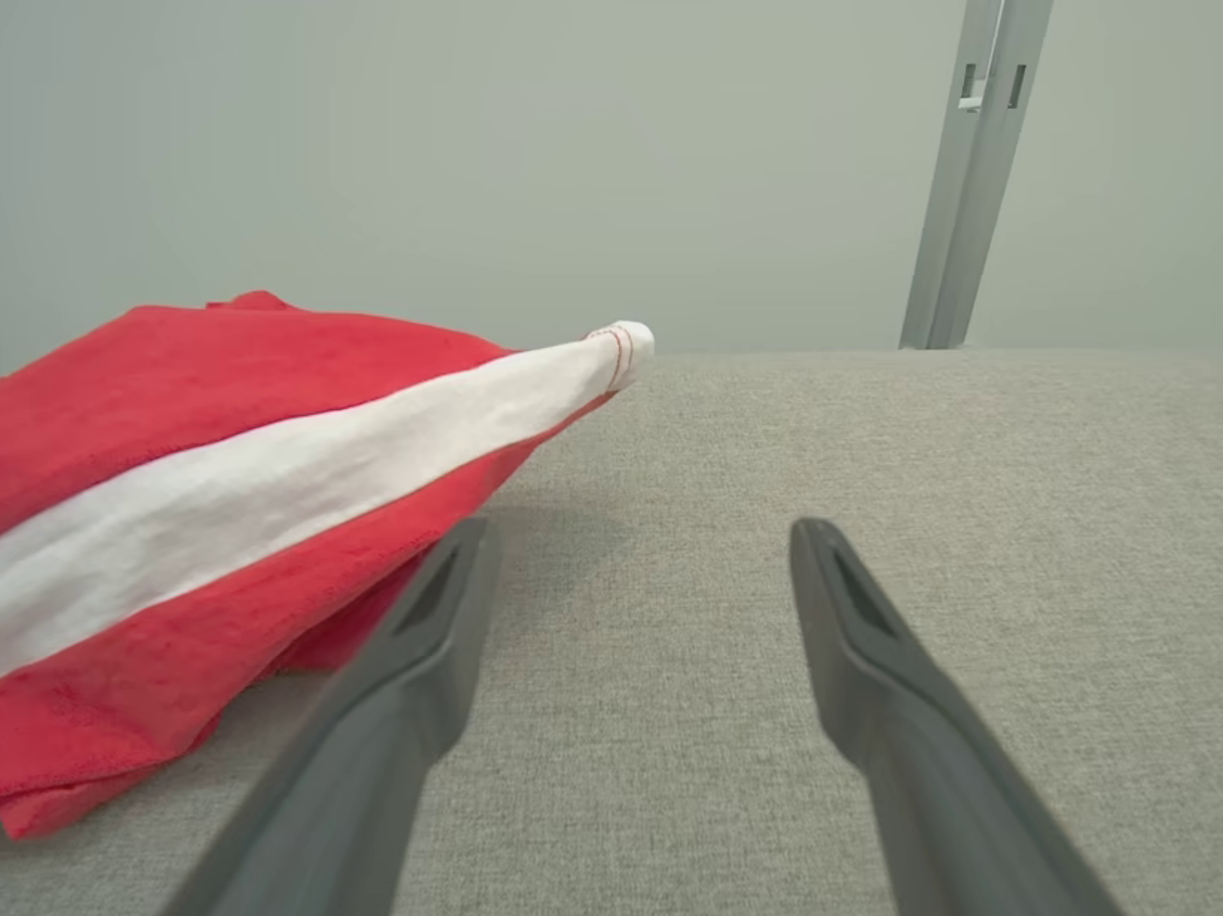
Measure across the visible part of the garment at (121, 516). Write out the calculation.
Actual size ≈ 10.6 cm
Edges: (51, 354), (212, 725)
Size in pixels = sqrt((212 - 51)^2 + (725 - 354)^2) = 404 px
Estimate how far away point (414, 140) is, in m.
0.64
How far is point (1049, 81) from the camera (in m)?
0.62
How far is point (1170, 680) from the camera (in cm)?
22.3
